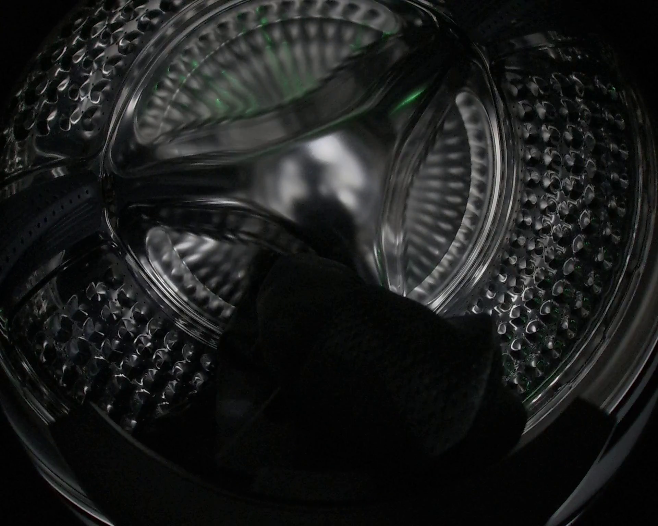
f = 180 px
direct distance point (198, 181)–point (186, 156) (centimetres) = 2.8
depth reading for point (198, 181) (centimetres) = 12.0
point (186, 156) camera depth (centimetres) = 11.3
